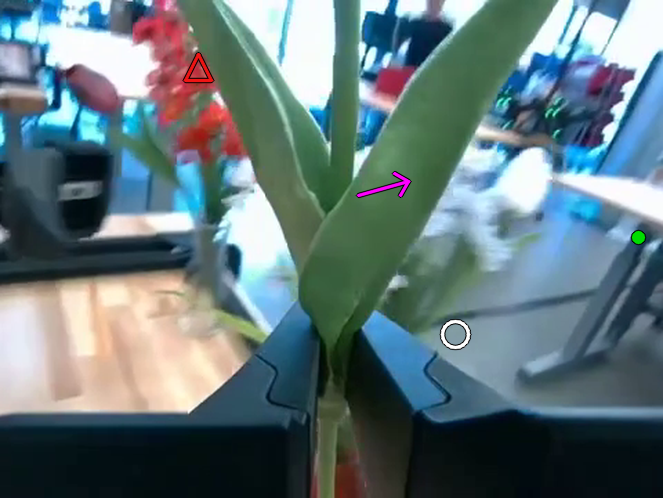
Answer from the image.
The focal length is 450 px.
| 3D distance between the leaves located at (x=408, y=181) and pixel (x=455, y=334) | 2.30 metres |
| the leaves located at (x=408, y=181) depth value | 0.08 metres |
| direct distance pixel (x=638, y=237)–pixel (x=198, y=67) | 2.05 metres |
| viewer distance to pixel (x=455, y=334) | 2.26 metres |
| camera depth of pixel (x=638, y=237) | 1.92 metres |
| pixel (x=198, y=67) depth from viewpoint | 0.39 metres |
